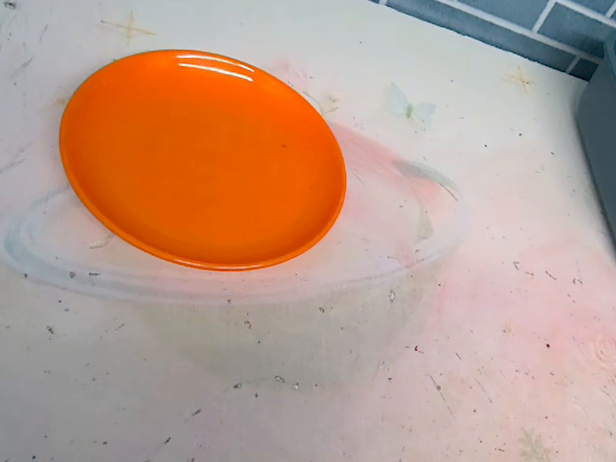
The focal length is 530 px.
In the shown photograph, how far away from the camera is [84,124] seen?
339 millimetres

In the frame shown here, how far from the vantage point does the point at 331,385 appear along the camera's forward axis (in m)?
0.292

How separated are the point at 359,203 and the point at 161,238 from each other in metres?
0.126

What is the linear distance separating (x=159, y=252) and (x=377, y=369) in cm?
12.9

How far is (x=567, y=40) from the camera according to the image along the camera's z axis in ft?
1.743

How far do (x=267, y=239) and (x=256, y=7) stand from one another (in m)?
0.204

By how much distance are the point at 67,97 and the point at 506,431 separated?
0.319 m

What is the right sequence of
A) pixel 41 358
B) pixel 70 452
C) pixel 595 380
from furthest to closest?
pixel 595 380
pixel 41 358
pixel 70 452

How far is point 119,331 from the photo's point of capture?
0.950 feet

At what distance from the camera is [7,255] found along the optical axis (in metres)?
0.303

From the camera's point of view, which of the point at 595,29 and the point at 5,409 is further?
the point at 595,29

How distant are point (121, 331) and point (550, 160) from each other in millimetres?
356

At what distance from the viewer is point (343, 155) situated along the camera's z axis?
36.4cm

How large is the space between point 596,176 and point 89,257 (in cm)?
38.5

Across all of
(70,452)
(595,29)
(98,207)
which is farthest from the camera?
(595,29)

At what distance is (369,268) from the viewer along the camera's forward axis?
341 mm

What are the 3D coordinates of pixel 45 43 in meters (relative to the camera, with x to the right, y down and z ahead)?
(-0.147, -0.100, 0.387)

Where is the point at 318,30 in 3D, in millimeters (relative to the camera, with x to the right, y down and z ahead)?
(14, -145, 456)

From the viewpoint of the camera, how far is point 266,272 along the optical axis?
0.325 metres

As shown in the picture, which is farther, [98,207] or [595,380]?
[595,380]

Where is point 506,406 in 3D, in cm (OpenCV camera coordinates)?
(12.3, 10.3, 30.3)

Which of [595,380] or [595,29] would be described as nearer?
[595,380]

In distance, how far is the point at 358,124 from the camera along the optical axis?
412 mm
